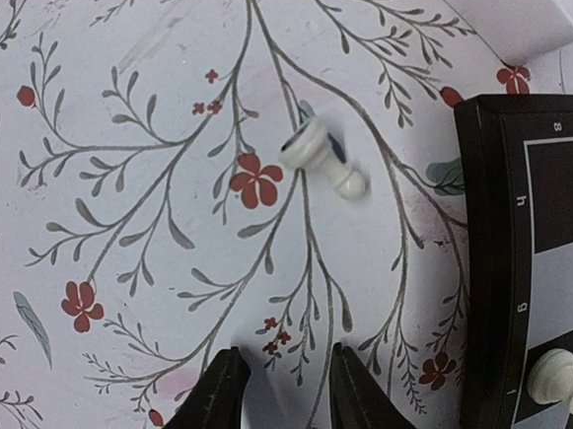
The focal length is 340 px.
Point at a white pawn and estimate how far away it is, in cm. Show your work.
Pixel: (308, 150)
Edges: (294, 135), (357, 198)
Apparent span = √((357 - 294)² + (198 - 135)²) = 89 px
True span ≈ 2.5 cm
Distance from the camera = focal length × true span / apparent span = 340 × 2.5 / 89 = 9.6 cm
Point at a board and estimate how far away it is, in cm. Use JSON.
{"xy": [527, 145], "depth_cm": 7.7}
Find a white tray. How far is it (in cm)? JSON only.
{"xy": [529, 4], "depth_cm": 6.4}
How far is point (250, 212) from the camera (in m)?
0.095
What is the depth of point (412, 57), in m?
0.094
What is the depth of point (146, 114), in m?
0.095
